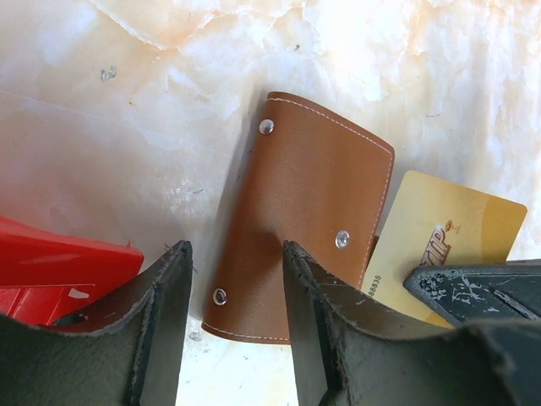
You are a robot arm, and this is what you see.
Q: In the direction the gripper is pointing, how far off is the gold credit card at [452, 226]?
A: 2.1 centimeters
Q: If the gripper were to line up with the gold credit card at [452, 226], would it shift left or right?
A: right
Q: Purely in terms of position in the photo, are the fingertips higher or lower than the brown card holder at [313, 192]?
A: lower
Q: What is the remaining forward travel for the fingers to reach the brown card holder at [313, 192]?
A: 2.6 centimeters
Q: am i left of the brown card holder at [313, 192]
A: yes
